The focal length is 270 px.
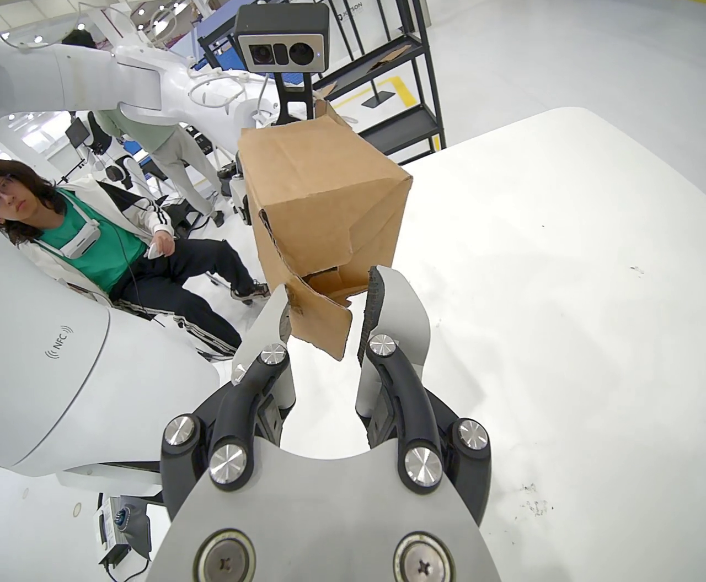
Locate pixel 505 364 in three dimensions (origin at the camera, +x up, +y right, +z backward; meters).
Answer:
(-0.078, 0.191, -0.276)

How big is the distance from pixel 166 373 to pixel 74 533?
1945 millimetres

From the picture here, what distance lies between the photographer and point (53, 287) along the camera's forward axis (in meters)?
0.300

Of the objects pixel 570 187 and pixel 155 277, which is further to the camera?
pixel 155 277

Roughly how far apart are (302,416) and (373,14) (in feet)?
14.171

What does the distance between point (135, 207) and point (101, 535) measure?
4.562 ft

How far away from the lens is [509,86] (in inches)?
67.84

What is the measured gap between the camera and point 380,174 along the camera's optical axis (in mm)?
129

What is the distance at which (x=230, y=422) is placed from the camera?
0.224 ft

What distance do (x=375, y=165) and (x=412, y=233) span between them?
1.107 ft

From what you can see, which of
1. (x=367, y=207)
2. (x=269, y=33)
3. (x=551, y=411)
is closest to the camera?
(x=367, y=207)

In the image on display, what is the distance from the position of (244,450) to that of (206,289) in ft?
7.129

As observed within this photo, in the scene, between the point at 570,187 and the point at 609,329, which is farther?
the point at 570,187

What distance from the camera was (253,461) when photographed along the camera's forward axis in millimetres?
62

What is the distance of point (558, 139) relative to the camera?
0.408 metres

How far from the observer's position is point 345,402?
1.107 ft

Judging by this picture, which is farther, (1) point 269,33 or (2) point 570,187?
(2) point 570,187

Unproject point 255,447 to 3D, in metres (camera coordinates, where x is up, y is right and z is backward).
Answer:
(-0.038, -0.018, -0.065)

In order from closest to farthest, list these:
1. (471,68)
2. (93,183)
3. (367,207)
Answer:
(367,207)
(93,183)
(471,68)

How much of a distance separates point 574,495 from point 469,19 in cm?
461.0

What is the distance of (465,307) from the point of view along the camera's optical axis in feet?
1.090

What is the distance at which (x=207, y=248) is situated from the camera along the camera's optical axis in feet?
3.617

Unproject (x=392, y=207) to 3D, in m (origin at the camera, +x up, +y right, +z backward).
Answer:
(0.044, 0.033, -0.137)
